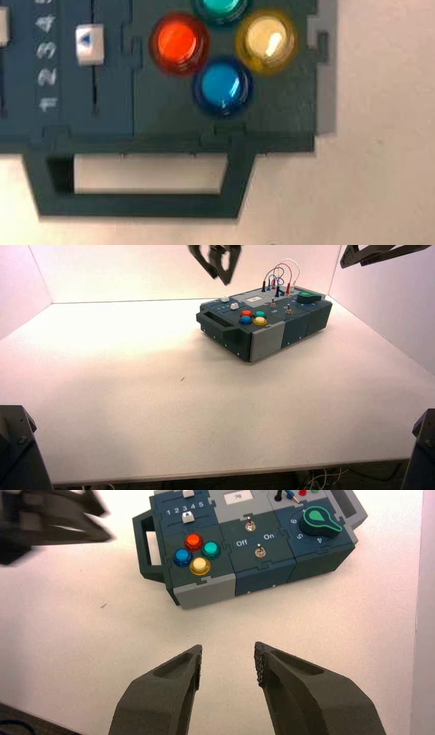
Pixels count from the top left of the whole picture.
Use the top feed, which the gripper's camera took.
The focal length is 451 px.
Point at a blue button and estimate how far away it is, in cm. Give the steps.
Pixel: (222, 86)
Edge pixels: (203, 111), (243, 66)
Size in the image = √((243 - 203)² + (111 - 66)²) = 60 px
True size ≈ 3.1 cm
Distance = focal length × true size / size in the image = 451 × 3.1 / 60 = 23.3 cm
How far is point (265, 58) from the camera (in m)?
0.23
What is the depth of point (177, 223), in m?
0.34
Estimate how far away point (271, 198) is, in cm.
32.6
